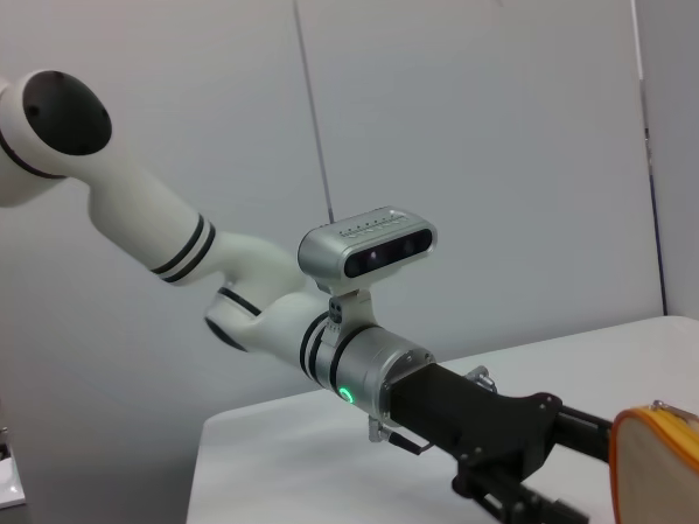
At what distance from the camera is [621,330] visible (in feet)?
2.89

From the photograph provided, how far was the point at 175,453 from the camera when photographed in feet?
2.75

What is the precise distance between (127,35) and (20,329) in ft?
1.14

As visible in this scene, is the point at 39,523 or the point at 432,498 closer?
the point at 432,498

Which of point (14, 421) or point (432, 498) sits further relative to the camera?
point (14, 421)

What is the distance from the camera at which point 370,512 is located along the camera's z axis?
0.54 meters

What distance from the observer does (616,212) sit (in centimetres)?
90.0

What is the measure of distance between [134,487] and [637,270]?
0.68 metres

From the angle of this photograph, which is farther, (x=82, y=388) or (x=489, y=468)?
(x=82, y=388)

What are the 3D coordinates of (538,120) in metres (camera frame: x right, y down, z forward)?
(0.234, -0.175, 0.878)

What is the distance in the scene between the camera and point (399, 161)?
85.7cm

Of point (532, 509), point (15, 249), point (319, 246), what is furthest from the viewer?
point (15, 249)

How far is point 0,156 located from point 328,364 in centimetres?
27.6

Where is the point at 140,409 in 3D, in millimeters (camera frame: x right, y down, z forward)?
(-243, 171, 828)

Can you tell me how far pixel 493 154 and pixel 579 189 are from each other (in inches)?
4.76

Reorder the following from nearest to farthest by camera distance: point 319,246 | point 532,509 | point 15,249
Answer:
point 532,509 < point 319,246 < point 15,249

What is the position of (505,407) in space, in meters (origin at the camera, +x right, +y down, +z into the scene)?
(0.098, 0.091, 0.441)

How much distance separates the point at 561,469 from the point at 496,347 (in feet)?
1.19

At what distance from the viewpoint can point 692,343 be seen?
2.575 ft

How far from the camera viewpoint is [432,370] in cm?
49.0

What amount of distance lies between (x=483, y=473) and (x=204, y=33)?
0.60 metres

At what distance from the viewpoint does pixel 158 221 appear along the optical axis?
56.3 cm

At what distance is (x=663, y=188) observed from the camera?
2.909 ft
